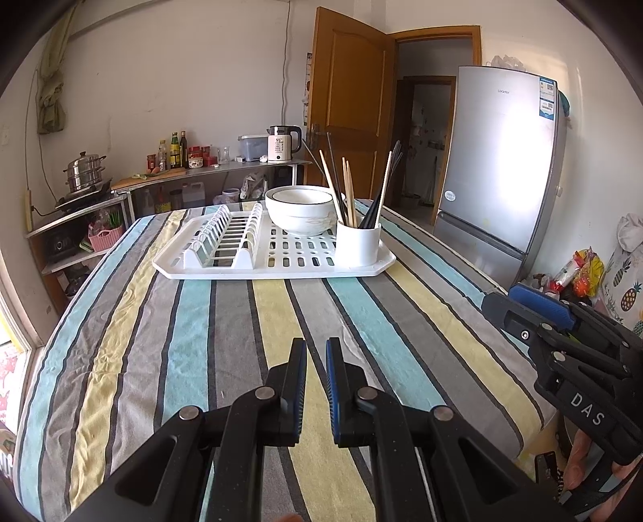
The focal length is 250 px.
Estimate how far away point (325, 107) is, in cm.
136.0
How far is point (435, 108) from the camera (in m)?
2.625
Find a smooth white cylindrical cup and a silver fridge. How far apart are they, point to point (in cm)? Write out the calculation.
Smooth white cylindrical cup: pixel (358, 245), depth ~ 35.5 cm
Silver fridge: pixel (507, 136), depth ~ 63.6 cm
Difference across the image ~ 86.9 cm
Depth difference = 63.6 - 35.5 = 28.1 cm
Total distance = sqrt(difference across the image**2 + depth difference**2) = sqrt(86.9**2 + 28.1**2) = 91.3 cm
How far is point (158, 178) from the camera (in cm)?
100.8
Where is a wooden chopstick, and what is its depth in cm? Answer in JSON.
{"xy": [329, 180], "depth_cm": 37.2}
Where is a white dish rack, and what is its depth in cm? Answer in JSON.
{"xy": [224, 243], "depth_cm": 41.8}
